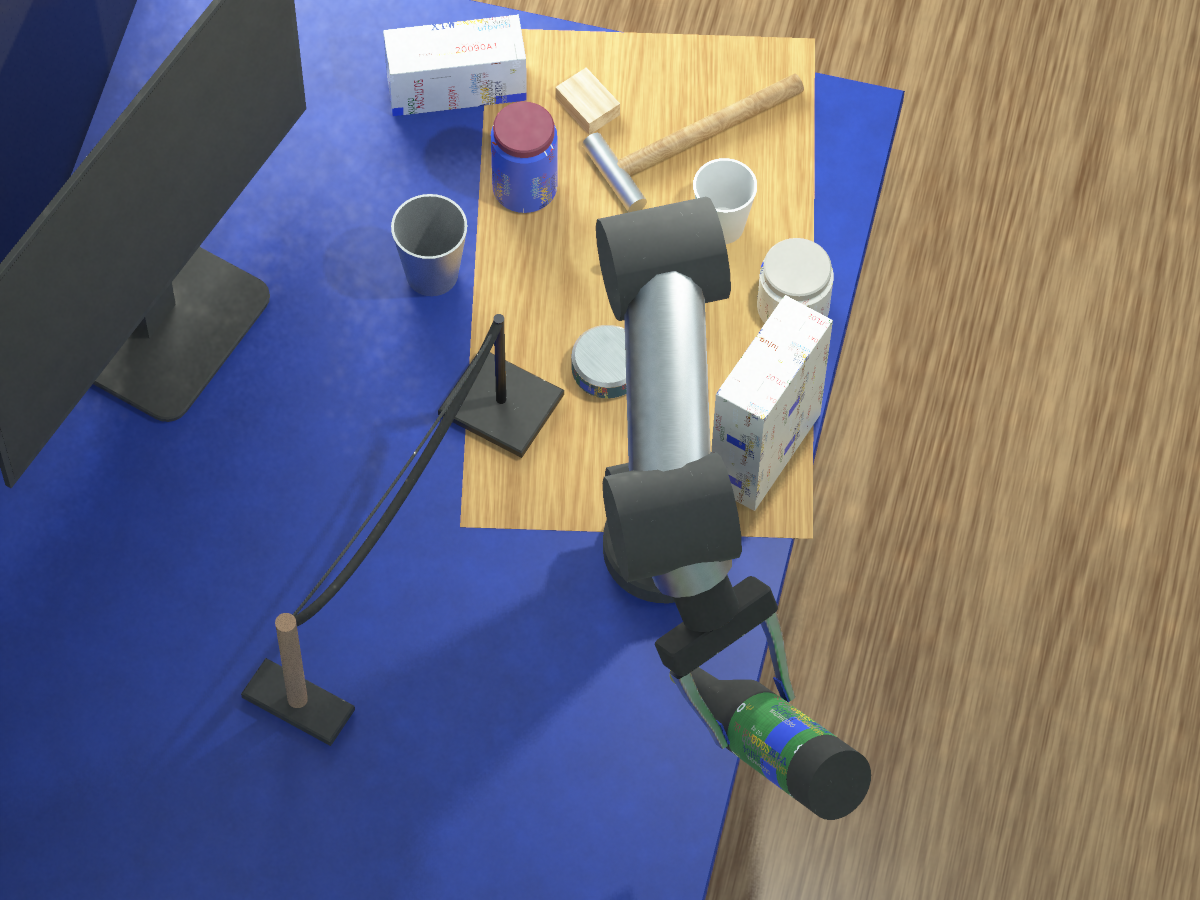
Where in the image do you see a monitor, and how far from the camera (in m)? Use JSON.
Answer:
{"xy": [142, 233], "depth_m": 4.021}

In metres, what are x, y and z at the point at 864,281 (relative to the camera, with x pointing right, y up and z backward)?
(0.374, 0.238, -5.043)

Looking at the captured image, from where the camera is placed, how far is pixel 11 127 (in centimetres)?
404.7

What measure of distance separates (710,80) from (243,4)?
69.7cm

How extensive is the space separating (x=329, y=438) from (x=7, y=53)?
583mm

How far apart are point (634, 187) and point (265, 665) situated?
0.758m

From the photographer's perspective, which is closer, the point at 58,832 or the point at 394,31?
the point at 58,832

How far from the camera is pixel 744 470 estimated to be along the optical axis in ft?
13.315

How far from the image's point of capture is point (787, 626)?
188.36 inches

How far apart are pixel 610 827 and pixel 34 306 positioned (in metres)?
0.850

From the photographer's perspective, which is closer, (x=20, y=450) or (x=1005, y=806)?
(x=20, y=450)

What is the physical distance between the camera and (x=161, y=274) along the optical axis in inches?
162.55

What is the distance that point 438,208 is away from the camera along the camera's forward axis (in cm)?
421.7

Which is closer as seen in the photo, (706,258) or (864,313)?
(706,258)

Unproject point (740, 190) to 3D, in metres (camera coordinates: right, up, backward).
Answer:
(0.169, 0.312, -4.281)

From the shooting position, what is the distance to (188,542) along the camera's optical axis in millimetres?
4101

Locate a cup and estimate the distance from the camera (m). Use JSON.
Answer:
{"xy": [727, 193], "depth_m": 4.297}

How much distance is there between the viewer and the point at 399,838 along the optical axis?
3.930 meters

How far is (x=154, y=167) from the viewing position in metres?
3.961
